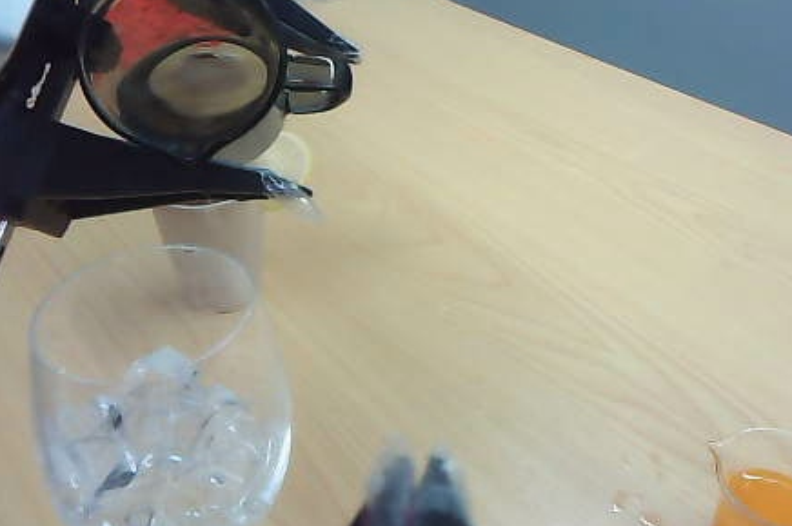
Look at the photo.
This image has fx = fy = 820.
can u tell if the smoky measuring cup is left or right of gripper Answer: left
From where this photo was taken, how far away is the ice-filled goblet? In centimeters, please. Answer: 25.4 centimetres
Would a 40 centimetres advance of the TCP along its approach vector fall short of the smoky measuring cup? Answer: nope
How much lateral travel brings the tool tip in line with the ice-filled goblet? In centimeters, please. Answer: left 9.7 centimetres
